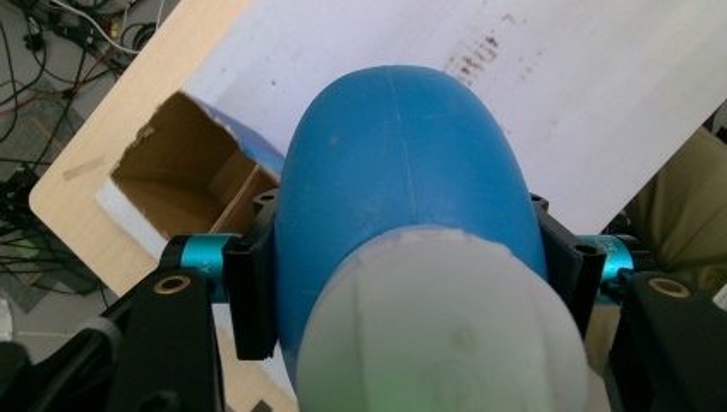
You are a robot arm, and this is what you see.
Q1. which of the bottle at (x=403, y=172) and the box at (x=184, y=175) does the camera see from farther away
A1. The box

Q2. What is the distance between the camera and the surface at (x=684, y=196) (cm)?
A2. 53.8 cm

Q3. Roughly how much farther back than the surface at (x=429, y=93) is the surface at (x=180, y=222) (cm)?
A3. 23.7 cm

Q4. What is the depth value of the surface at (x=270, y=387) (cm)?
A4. 46.8 cm

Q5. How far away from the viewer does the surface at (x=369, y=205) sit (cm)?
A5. 8.7 cm

